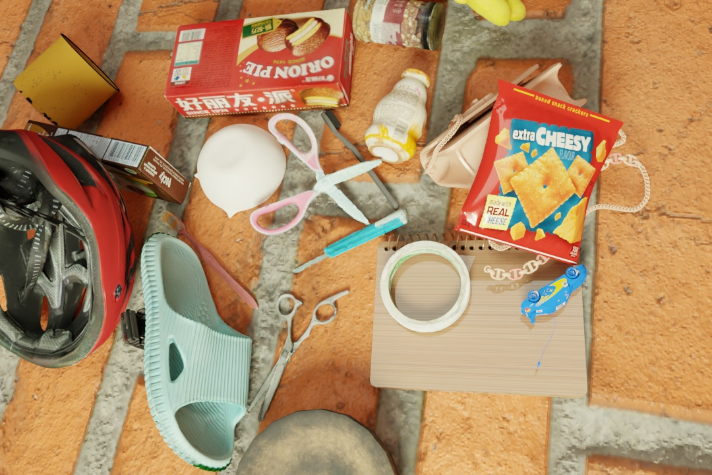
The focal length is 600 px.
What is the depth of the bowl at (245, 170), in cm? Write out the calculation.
Opposite edges: (231, 125), (231, 217)
True span across the view: about 11.5 cm
Span in pixels = 217 - 125 = 92 px
Depth = focal length * true span / span in pixels = 600 * 11.5 / 92 = 75.0 cm
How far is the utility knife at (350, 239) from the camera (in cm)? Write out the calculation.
Opposite edges: (292, 272), (406, 214)
True span across the view: about 14.7 cm
Span in pixels = sqrt((406 - 292)^2 + (272 - 214)^2) = 128 px
Depth = focal length * true span / span in pixels = 600 * 14.7 / 128 = 68.9 cm
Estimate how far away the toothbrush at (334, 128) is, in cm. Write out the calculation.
Opposite edges: (324, 111), (397, 209)
True span across the view: about 14.8 cm
Span in pixels = sqrt((397 - 324)^2 + (209 - 111)^2) = 122 px
Depth = focal length * true span / span in pixels = 600 * 14.8 / 122 = 72.8 cm
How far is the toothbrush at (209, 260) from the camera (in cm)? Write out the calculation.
Opposite edges: (163, 212), (258, 307)
True span across the view: about 16.2 cm
Span in pixels = sqrt((258 - 163)^2 + (307 - 212)^2) = 134 px
Depth = focal length * true span / span in pixels = 600 * 16.2 / 134 = 72.5 cm
